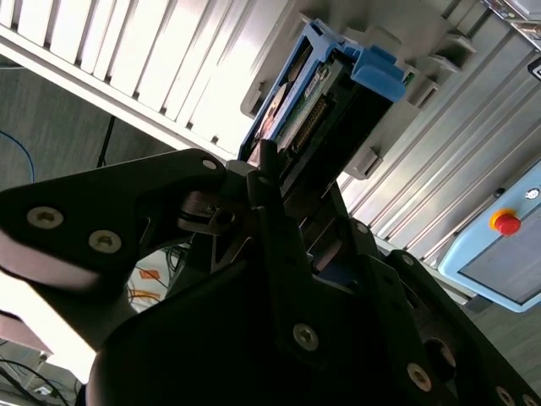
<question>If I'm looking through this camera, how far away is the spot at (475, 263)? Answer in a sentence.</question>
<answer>The camera is 52.0 cm from the spot at (475, 263).</answer>
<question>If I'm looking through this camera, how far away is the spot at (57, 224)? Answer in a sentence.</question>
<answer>The camera is 7.0 cm from the spot at (57, 224).</answer>
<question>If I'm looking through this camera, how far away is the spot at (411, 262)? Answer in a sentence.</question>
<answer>The camera is 12.2 cm from the spot at (411, 262).</answer>
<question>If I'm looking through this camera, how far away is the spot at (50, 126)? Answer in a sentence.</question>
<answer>The camera is 136.1 cm from the spot at (50, 126).</answer>
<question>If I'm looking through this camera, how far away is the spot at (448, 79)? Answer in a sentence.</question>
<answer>The camera is 42.0 cm from the spot at (448, 79).</answer>
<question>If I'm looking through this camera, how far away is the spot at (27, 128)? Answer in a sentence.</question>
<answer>The camera is 137.0 cm from the spot at (27, 128).</answer>
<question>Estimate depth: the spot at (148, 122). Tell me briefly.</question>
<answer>About 46.8 cm from the camera.</answer>
